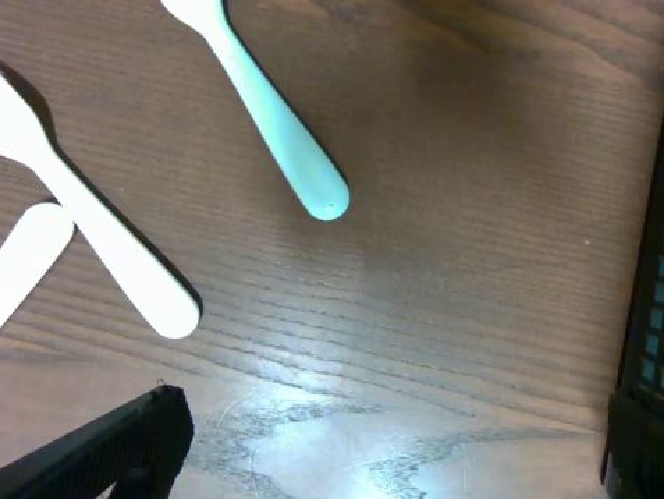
the white handle located at (36, 241) separation from fingertips (cm):
20.3
